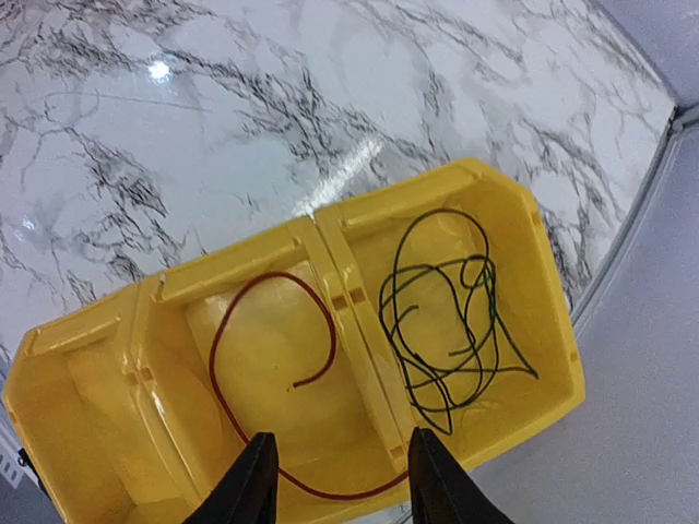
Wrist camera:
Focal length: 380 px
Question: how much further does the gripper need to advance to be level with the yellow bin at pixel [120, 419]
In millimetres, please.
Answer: 105 mm

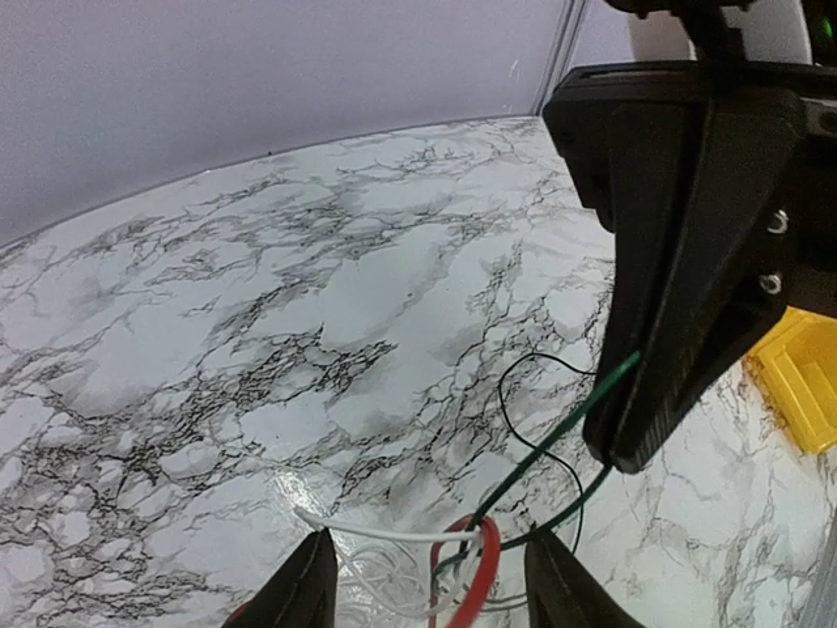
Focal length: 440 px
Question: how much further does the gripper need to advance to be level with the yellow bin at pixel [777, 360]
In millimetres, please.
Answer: 230 mm

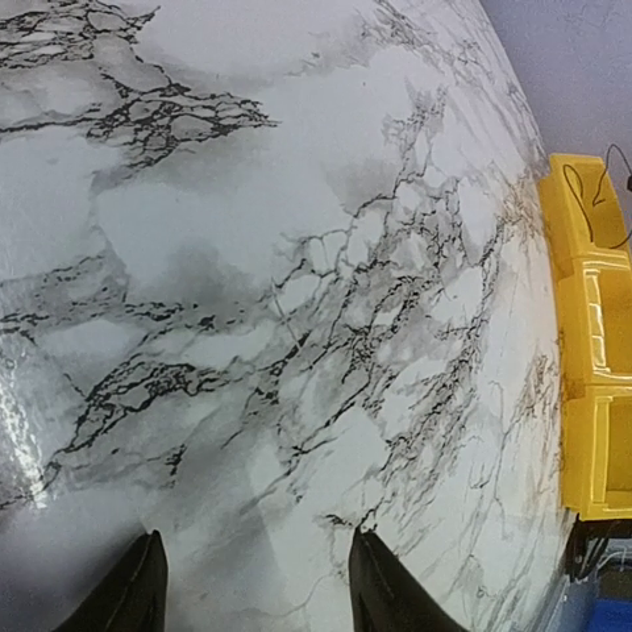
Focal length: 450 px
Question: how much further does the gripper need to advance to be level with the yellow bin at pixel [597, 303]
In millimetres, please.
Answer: 246 mm

